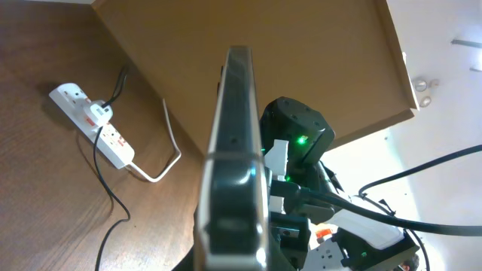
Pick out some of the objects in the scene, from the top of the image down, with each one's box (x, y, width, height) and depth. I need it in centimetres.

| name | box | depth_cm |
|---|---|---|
| brown cardboard box | [94, 0, 323, 153] | 79.8 |
| white power strip | [49, 83, 86, 86] | 49.1 |
| white power plug | [49, 83, 133, 99] | 47.7 |

